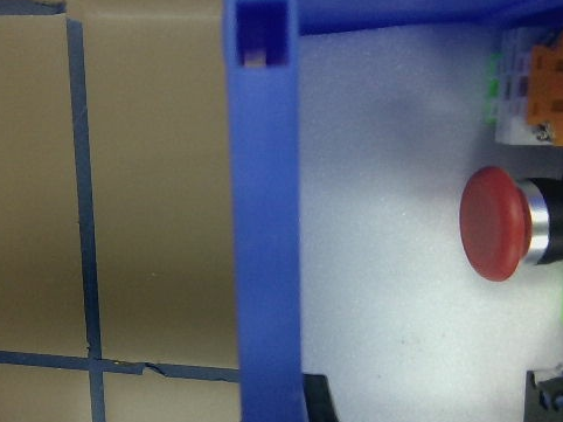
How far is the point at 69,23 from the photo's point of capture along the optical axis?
328 mm

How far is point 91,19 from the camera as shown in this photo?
32.7 cm

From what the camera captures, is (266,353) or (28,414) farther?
(28,414)

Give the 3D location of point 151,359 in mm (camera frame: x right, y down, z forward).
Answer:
(-91, 104, 374)

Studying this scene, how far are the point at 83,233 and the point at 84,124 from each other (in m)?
0.073

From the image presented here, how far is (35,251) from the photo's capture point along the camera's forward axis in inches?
14.27

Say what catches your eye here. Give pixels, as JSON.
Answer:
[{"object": "red mushroom button", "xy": [493, 223]}]

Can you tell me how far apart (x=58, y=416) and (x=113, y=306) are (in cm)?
10.1

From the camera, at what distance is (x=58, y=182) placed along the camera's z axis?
13.80 inches

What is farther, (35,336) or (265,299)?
(35,336)

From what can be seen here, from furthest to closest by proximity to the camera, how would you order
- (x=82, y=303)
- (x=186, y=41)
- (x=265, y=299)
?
(x=82, y=303) → (x=186, y=41) → (x=265, y=299)

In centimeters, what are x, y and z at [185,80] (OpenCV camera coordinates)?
(-5.9, -8.1, 33.1)

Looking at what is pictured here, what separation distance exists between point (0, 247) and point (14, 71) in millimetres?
119

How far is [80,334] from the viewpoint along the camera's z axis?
1.226 ft

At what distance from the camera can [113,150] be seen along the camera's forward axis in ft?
1.127

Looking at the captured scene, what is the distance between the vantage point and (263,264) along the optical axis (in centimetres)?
10.1

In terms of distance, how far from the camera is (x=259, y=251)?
10.1cm

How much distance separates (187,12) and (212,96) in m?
0.051
